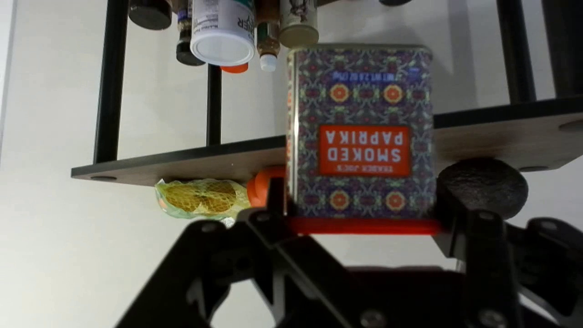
**Question:** When the patterned smoked paprika tin at (x=361, y=109) is moved over to the netted bag at (x=204, y=198), does it end up farther from the camera or closer to it?
**Answer:** farther

**Question:** The netted bag at (x=204, y=198) stays where it is. Does the patterned smoked paprika tin at (x=361, y=109) need to move up or down in the image to get there?
**Answer:** down

**Question:** Someone wants to drag the patterned smoked paprika tin at (x=361, y=109) to the netted bag at (x=204, y=198). Do they drag it right or left in the picture?
**Answer:** left

**Question:** Does the width of the patterned smoked paprika tin at (x=361, y=109) exceed 4cm?
**Answer:** yep

